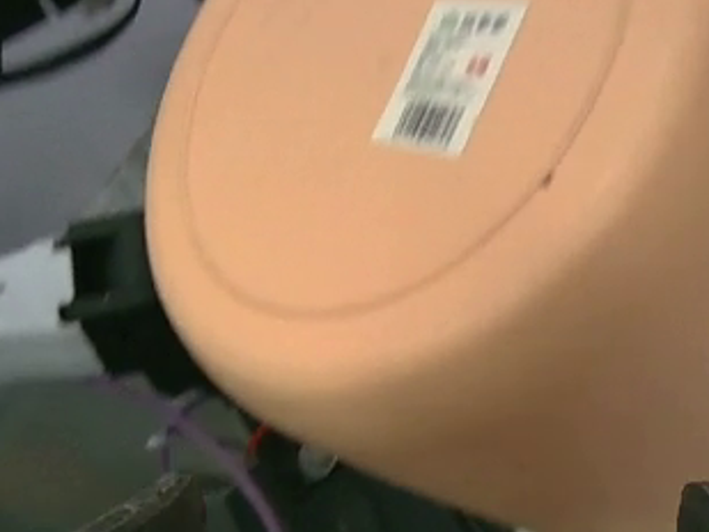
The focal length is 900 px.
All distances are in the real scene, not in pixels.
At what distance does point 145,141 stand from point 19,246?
0.14m

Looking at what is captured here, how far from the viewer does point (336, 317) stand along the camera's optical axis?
8.85 inches

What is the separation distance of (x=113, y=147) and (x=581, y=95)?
0.65m

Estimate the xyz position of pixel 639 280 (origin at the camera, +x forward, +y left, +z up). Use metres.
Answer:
(0.194, -0.063, -0.003)

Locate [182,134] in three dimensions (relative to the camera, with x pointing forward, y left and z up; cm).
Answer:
(29.9, 5.3, 4.0)

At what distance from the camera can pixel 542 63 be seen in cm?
21.4

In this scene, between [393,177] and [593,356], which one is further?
[393,177]

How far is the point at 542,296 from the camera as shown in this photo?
19.2 centimetres

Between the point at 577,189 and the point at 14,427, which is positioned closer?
the point at 577,189

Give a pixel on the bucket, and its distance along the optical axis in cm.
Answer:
[510, 216], 20.2 cm

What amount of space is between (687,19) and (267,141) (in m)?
0.12

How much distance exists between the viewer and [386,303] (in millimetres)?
215

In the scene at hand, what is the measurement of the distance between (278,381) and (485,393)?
5.6cm

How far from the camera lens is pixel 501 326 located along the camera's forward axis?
0.20m

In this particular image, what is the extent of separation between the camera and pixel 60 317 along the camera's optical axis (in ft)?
1.56

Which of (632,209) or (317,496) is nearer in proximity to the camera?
(632,209)

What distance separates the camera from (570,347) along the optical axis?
0.652 ft

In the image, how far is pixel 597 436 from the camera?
22.5 centimetres
